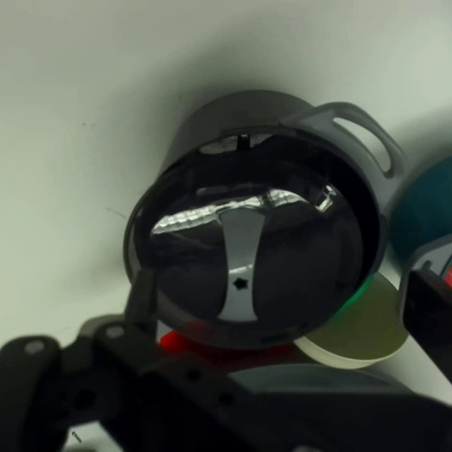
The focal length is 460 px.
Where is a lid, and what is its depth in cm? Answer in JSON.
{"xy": [247, 233], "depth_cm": 20.2}
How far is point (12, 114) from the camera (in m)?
0.277
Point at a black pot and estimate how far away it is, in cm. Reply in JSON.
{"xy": [258, 196], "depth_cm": 19.6}
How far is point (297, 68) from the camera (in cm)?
26.5
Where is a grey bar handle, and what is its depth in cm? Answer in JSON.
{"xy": [314, 121], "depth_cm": 19.4}
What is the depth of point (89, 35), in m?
0.257
